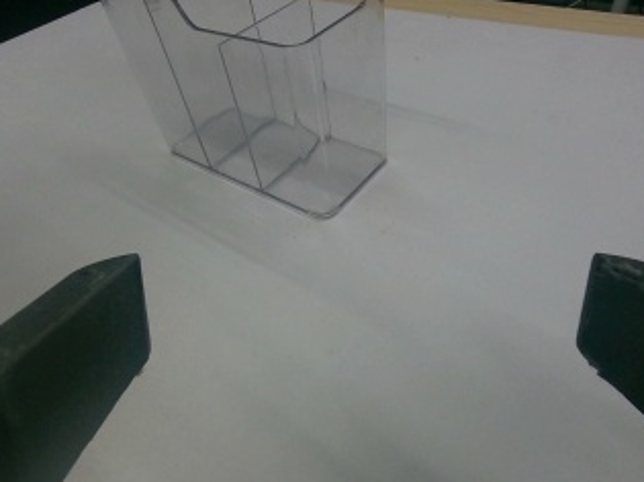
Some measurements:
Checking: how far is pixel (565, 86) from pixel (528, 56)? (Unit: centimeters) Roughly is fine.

5 centimeters

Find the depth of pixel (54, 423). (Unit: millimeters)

Depth: 62 millimeters.

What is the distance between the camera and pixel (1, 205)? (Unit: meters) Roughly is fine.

Around 0.26 meters.

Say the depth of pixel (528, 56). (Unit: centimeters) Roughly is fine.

Pixel (528, 56) sits about 30 centimeters away.

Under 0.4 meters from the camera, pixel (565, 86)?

Yes.

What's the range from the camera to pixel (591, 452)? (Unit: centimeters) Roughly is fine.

Depth: 13 centimeters.

